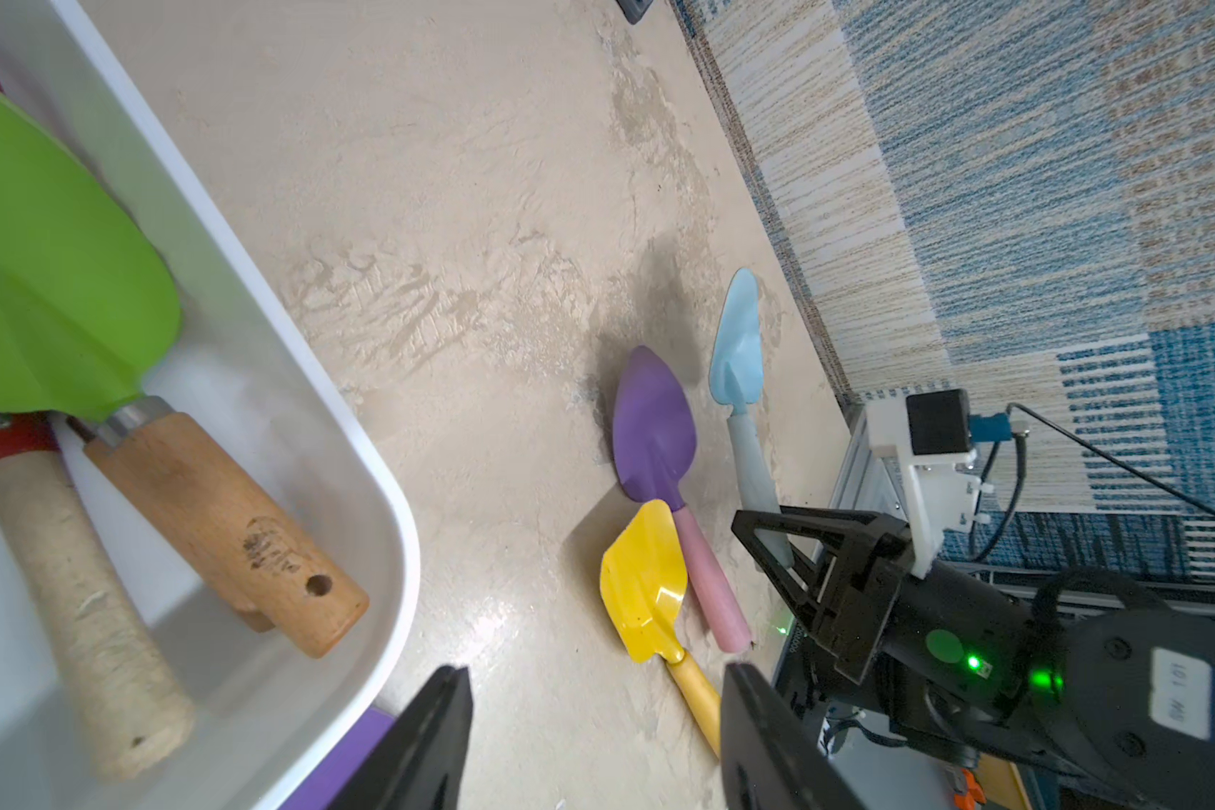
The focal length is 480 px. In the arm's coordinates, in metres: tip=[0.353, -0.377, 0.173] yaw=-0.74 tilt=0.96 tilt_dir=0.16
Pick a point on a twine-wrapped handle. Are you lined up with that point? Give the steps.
Twine-wrapped handle: at (76, 593)
Spot straight below the gripper: (419, 624)
Error right in the picture: about -0.085 m
Error up in the picture: about 0.013 m
Picture right, in the arm's axes = (cos(yaw), sin(yaw)) = (cos(-0.74), sin(-0.74)) = (0.738, -0.674)
Picture up, in the arm's axes = (-sin(yaw), cos(yaw)) = (0.674, 0.738)
Move = error right * picture right + error up * picture up = -0.085 * (0.738, -0.674) + 0.013 * (0.674, 0.738) = (-0.054, 0.067) m
Target = tip + move = (0.353, -0.377) + (-0.054, 0.067) = (0.299, -0.310) m
Distance to move = sqrt((-0.054)^2 + 0.067^2) = 0.086 m
Lined up (within 0.02 m)? 0.086 >= 0.02, so no
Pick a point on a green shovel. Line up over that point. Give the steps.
Green shovel: at (31, 244)
Spot straight below the gripper: (419, 624)
Error right in the picture: about -0.110 m
Error up in the picture: about 0.104 m
Picture right, in the arm's axes = (cos(yaw), sin(yaw)) = (cos(-0.74), sin(-0.74)) = (0.738, -0.674)
Picture up, in the arm's axes = (-sin(yaw), cos(yaw)) = (0.674, 0.738)
Move = error right * picture right + error up * picture up = -0.110 * (0.738, -0.674) + 0.104 * (0.674, 0.738) = (-0.011, 0.151) m
Target = tip + move = (0.353, -0.377) + (-0.011, 0.151) = (0.342, -0.226) m
Distance to move = sqrt((-0.011)^2 + 0.151^2) = 0.151 m
Already lined up (within 0.02 m)? 0.151 >= 0.02, so no
